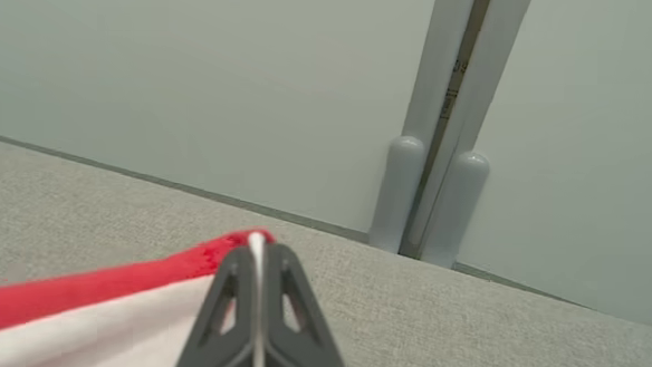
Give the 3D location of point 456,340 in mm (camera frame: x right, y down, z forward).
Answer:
(61, 76, 272)

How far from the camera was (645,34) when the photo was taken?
52.7cm

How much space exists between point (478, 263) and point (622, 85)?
26.3 centimetres

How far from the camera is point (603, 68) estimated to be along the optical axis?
55.2 centimetres

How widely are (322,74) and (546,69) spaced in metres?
0.221

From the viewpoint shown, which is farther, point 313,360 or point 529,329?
point 529,329

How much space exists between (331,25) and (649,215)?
0.385 m

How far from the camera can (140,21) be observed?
64.4 cm

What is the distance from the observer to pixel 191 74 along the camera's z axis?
0.670m

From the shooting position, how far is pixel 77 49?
69.1 centimetres

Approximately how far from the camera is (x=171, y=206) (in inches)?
12.75

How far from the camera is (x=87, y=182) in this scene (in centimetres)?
33.1

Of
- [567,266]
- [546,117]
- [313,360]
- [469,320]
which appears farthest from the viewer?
[567,266]

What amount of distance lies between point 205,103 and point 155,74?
7.4cm

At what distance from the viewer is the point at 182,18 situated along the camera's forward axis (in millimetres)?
629

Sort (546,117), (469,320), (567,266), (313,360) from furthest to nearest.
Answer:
(567,266) > (546,117) > (469,320) > (313,360)

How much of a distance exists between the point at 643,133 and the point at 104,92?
0.620m

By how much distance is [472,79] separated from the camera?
0.597 m

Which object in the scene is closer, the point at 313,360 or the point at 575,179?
the point at 313,360

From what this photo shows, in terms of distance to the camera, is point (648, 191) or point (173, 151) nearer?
point (648, 191)

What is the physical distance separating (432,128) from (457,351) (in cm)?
40.2

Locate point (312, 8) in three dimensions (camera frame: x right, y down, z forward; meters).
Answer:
(-0.016, -0.181, 0.587)

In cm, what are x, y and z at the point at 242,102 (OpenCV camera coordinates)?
(-10.3, -9.9, 67.5)
